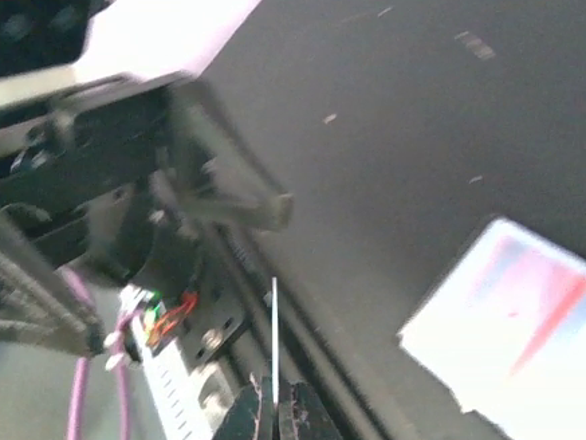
Input: How far into the scene is the point at <287, 366>, counting from the camera (centimetres)? Round it. Don't use digits.
Output: thirty-eight centimetres
Input: Is the point at <353, 289> set back farther from the camera than the point at <105, 200>?
Output: yes
Input: Please report the distance between the lens and the point at <200, 391>. (in centimetres) Round it. Don't use digits.
Output: forty-one centimetres
Input: Find the real distance, not the image one, between the point at <353, 289> and the point at <105, 200>. (in centimetres) Round it. Don't use digits.
Output: twenty centimetres
